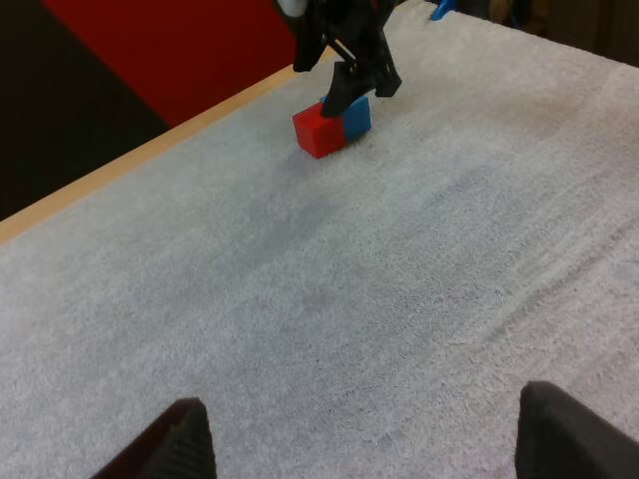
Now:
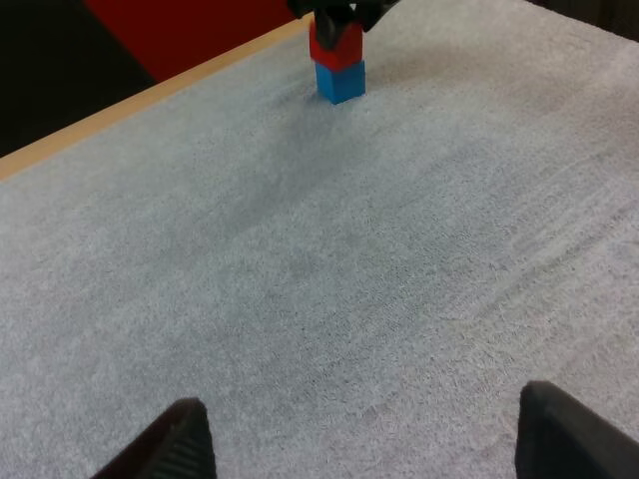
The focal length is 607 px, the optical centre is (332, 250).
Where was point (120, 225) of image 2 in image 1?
[140, 268]
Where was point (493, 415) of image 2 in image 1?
[503, 436]
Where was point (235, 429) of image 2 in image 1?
[256, 461]
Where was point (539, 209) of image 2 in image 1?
[540, 233]
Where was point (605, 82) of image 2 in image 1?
[599, 105]
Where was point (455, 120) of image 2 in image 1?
[455, 150]
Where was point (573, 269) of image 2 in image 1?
[575, 291]
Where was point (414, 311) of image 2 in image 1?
[424, 338]
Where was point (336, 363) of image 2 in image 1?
[351, 392]
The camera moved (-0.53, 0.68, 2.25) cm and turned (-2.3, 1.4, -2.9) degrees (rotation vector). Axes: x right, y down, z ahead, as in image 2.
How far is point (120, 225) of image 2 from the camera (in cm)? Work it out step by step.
Same point in image 1: (140, 268)
Lens distortion: small
Without the rotation = (140, 268) rotated by (2.3, -1.4, 2.9) degrees = (124, 233)
Disparity in y = 233 − 225 = 8 px, too small to triangulate
Estimated depth ≈ 55.9 cm
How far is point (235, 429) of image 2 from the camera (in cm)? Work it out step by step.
Same point in image 1: (256, 461)
Lens distortion: small
Without the rotation = (256, 461) rotated by (2.3, -1.4, 2.9) degrees = (232, 430)
Disparity in x = 232 − 235 = -3 px, too small to triangulate
Estimated depth ≈ 40.8 cm
